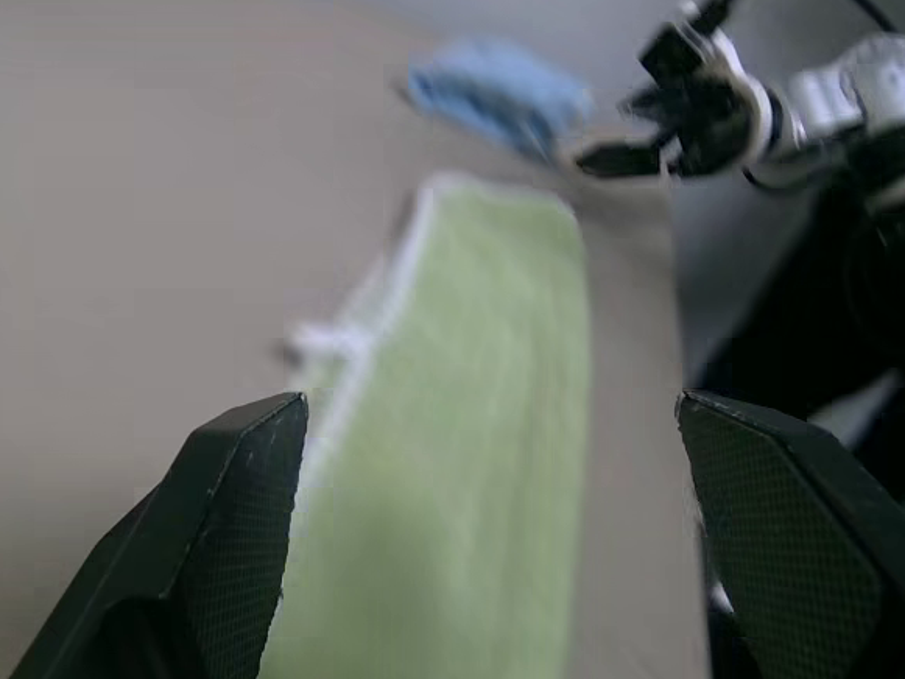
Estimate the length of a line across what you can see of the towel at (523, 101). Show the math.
True span: about 14.5 cm
Endpoints: (428, 61), (581, 126)
Span in pixels = sqrt((581 - 428)^2 + (126 - 61)^2) = 166 px
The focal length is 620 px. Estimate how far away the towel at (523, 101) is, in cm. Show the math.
Distance from the camera = focal length * true span / span in pixels = 620 * 14.5 / 166 = 54.2 cm
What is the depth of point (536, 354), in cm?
31.7
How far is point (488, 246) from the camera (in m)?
0.382
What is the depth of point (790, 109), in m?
0.409
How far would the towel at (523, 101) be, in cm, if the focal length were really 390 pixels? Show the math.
Distance from the camera = focal length * true span / span in pixels = 390 * 14.5 / 166 = 34.1 cm
